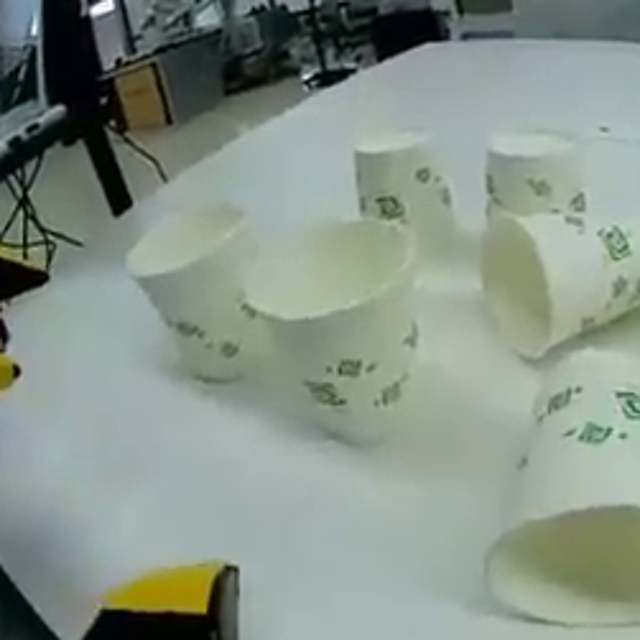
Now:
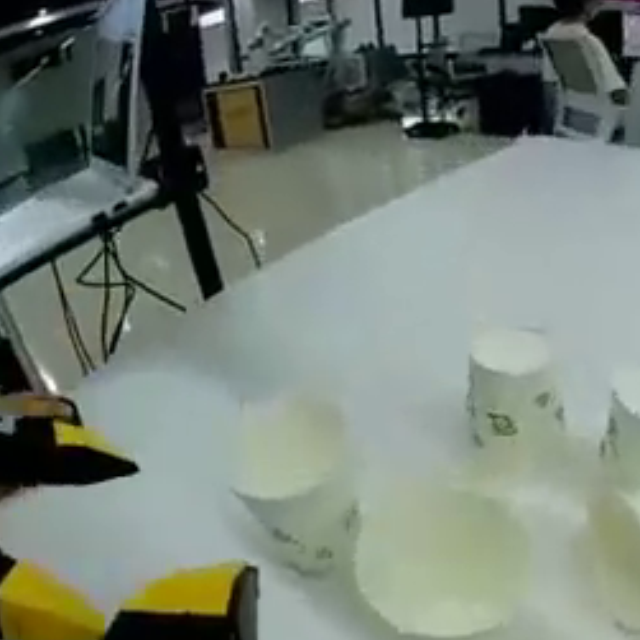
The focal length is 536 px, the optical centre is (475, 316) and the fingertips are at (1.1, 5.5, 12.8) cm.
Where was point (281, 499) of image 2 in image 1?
[176, 273]
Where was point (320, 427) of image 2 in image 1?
[214, 220]
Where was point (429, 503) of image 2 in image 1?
[315, 236]
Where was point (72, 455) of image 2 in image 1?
out of view
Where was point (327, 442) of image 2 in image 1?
[220, 226]
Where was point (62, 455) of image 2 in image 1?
out of view
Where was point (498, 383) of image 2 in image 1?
[381, 167]
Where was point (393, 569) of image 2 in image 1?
[275, 283]
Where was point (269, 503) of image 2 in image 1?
[166, 282]
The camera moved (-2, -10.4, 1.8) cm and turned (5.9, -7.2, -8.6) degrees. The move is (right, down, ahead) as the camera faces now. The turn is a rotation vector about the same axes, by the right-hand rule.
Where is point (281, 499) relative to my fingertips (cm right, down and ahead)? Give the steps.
In image 1: (176, 273)
Lens distortion: too large to triangulate
Depth by eye ≈ 23.4 cm
Right of the camera ≈ -9.3 cm
Down from the camera ≈ 8.8 cm
Offset = (right, down, depth) − fingertips = (-9.3, 8.8, 23.4) − (1.1, 5.5, 12.8) = (-10.4, 3.3, 10.6) cm
Between the fingers? no
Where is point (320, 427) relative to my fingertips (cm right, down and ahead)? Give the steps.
In image 1: (214, 220)
Lens distortion: too large to triangulate
Depth by eye ≈ 27.4 cm
Right of the camera ≈ -8.3 cm
Down from the camera ≈ 5.9 cm
Offset = (right, down, depth) − fingertips = (-8.3, 5.9, 27.4) − (1.1, 5.5, 12.8) = (-9.4, 0.4, 14.6) cm
Between the fingers? no
